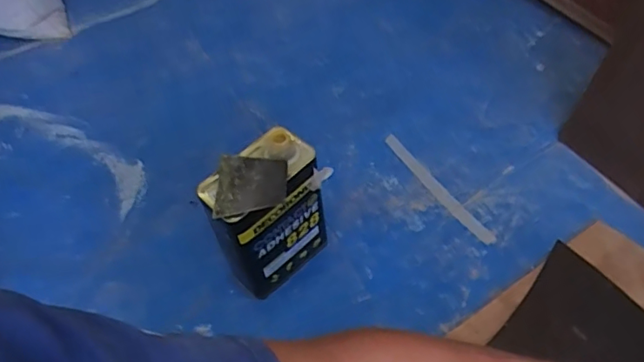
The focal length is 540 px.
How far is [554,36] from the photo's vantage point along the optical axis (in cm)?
132.1

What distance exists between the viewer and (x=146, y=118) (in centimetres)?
126.9

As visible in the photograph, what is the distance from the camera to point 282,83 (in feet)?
3.896

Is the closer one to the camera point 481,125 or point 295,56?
point 481,125

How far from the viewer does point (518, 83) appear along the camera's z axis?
122.6cm

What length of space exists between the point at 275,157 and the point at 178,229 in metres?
0.361

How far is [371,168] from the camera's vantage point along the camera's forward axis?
105.7cm

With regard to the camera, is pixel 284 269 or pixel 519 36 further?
pixel 519 36

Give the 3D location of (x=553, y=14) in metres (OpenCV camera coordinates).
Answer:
(0.584, -0.422, 1.370)

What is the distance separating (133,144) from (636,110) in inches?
39.59

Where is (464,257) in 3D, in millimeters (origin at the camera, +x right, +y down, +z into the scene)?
(240, 129, 914)

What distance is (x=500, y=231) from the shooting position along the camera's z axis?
3.117ft

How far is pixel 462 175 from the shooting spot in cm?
104.0

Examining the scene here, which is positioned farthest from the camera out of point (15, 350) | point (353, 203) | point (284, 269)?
point (353, 203)

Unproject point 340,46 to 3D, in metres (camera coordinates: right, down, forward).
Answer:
(0.046, -0.328, 1.322)

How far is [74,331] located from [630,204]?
0.989 m

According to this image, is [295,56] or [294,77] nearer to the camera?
[294,77]

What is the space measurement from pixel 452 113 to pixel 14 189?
3.126 feet

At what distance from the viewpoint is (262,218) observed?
74.9 centimetres

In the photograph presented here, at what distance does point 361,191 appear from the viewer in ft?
3.365

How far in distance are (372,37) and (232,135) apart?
0.428 m

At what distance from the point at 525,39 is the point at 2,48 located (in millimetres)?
1367

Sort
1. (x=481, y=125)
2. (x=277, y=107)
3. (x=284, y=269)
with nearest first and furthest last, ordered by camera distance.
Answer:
(x=284, y=269)
(x=481, y=125)
(x=277, y=107)
